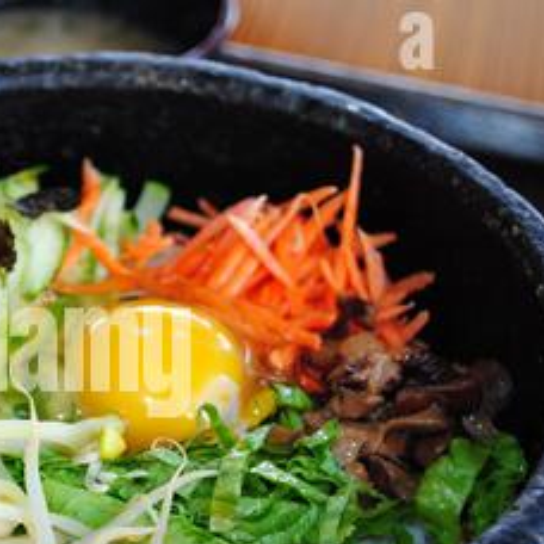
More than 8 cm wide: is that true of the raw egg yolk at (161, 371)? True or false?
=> false
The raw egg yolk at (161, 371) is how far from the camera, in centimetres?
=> about 44.2 cm
